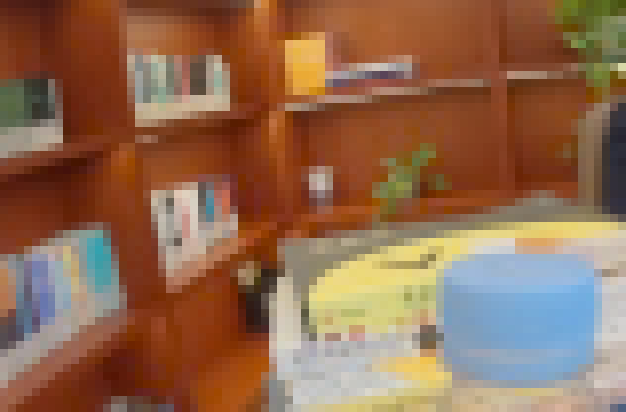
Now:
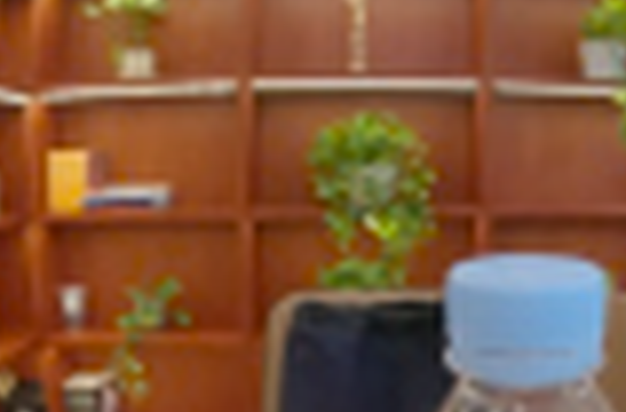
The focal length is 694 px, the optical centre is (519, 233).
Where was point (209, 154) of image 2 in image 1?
[453, 23]
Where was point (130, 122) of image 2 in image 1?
[366, 2]
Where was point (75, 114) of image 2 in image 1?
[306, 2]
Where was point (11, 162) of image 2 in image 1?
[244, 55]
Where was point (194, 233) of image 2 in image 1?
[443, 101]
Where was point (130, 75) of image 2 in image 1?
out of view
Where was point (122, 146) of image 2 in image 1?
[361, 25]
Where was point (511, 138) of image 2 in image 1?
out of view
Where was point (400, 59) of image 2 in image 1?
out of view
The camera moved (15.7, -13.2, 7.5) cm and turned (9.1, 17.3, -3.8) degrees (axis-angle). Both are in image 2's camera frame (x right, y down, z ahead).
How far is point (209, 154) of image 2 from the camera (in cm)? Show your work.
Match in image 1: (453, 23)
Lens distortion: too large to triangulate
Depth by eye ≈ 221.2 cm
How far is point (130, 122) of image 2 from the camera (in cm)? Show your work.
Match in image 1: (366, 2)
Lens distortion: too large to triangulate
Depth by eye ≈ 213.4 cm
